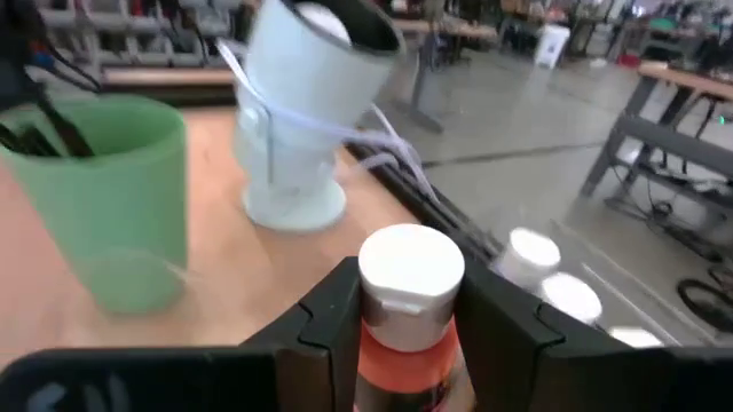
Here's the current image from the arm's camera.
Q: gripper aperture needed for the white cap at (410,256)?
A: 0.02 metres
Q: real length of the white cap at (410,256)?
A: 0.03 metres
